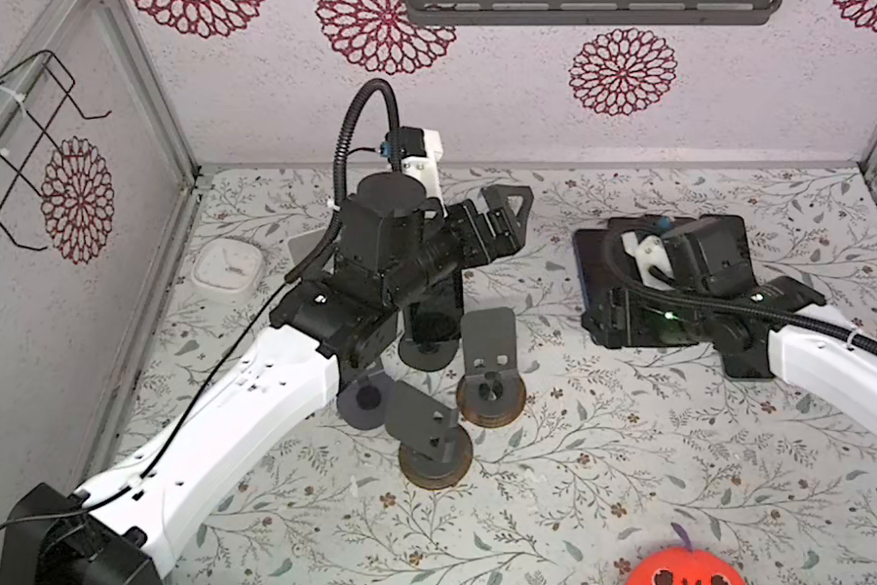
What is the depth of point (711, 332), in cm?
65.4
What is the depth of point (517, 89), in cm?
117.3
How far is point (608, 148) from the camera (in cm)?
126.7
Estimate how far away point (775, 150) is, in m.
1.273
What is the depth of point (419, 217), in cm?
58.8
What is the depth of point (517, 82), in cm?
116.2
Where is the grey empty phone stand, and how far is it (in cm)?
(362, 407), 95.6 cm
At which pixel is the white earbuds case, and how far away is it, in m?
(227, 262), 1.067 m
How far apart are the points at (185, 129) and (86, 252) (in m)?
0.303
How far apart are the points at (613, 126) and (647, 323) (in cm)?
54.0
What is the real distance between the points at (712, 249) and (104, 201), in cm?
85.0
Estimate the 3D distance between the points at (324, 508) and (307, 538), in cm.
3.9
